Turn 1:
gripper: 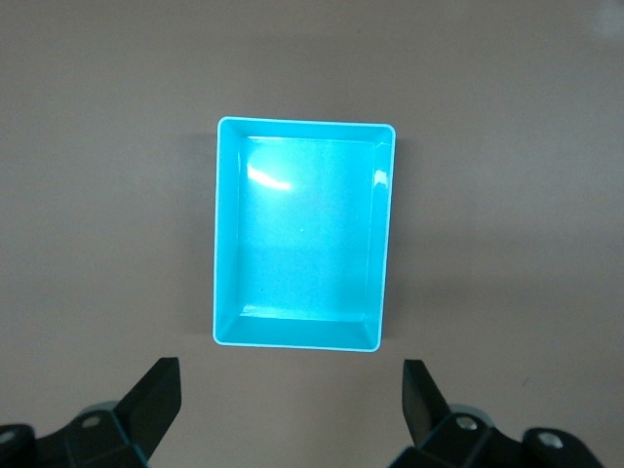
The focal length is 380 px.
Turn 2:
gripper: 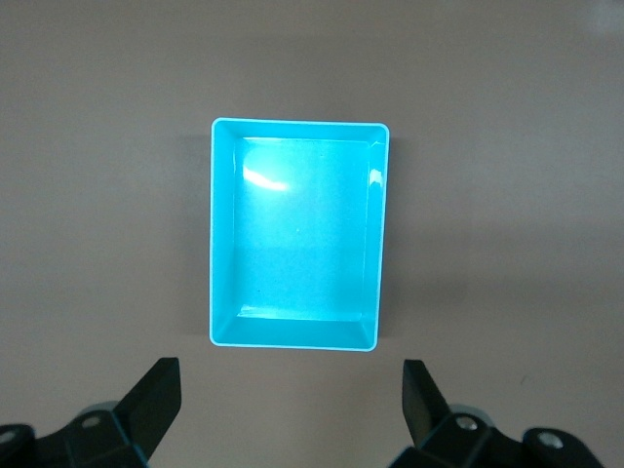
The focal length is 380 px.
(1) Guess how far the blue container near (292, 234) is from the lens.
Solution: The blue container near (292, 234) sits about 62.5 centimeters away.
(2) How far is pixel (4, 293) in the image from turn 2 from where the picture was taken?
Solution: It's about 63.2 centimeters away.
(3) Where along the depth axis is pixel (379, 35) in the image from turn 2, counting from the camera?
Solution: Close to 59.2 centimeters.
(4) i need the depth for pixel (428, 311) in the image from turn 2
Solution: About 63.8 centimeters.
